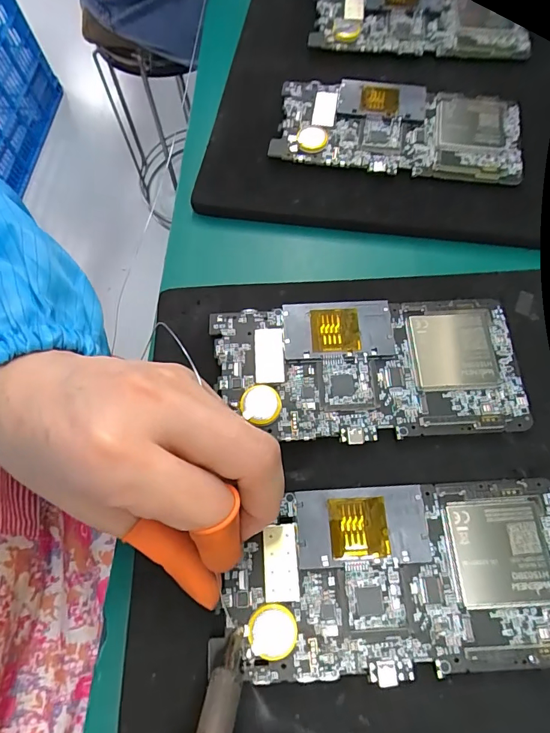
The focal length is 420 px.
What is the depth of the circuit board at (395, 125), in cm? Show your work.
Opposite edges: (281, 120), (519, 142)
True size ≈ 15.2 cm
Apparent size = √((519 − 281)² + (142 − 120)²) = 239 px
Depth = focal length × true size ÷ apparent size = 420 × 15.2 ÷ 239 = 26.7 cm
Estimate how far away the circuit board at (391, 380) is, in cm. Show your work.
Opposite edges: (217, 380), (518, 366)
True size ≈ 15.4 cm
Apparent size = √((518 − 217)² + (380 − 366)²) = 301 px
Depth = focal length × true size ÷ apparent size = 420 × 15.4 ÷ 301 = 21.5 cm
